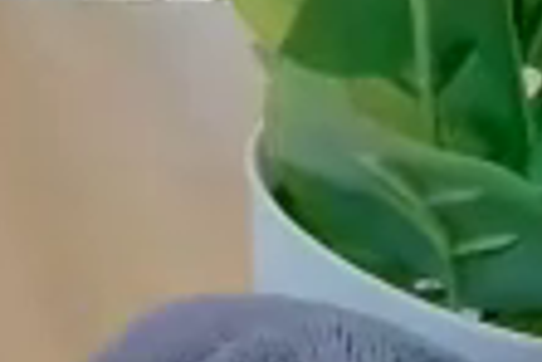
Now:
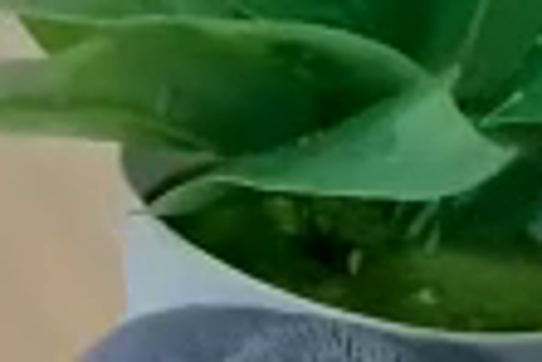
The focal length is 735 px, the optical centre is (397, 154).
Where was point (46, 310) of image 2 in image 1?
out of view
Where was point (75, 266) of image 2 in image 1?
[29, 278]
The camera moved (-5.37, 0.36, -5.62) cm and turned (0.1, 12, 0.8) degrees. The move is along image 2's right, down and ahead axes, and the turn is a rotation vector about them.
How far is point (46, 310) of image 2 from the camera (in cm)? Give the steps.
Same point in image 1: out of view, so can't triangulate
Depth: about 23.6 cm
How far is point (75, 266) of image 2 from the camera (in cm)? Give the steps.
Same point in image 1: (29, 278)
Lens distortion: too large to triangulate
Depth: about 26.6 cm
